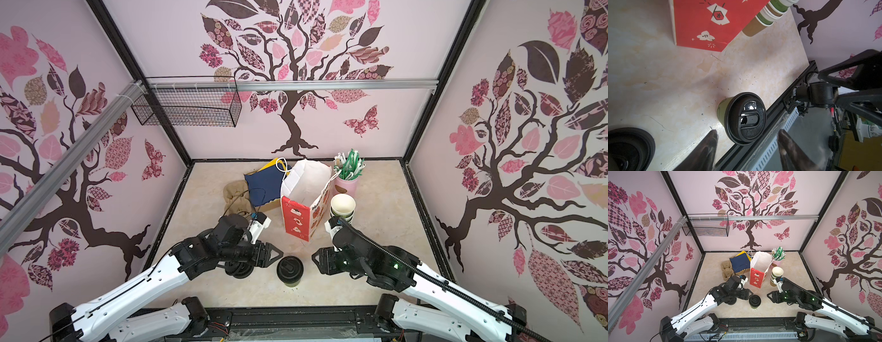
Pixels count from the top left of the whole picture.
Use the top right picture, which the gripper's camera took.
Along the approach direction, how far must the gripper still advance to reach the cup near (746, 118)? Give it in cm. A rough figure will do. Roughly 6 cm.
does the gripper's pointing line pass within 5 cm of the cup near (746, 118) Yes
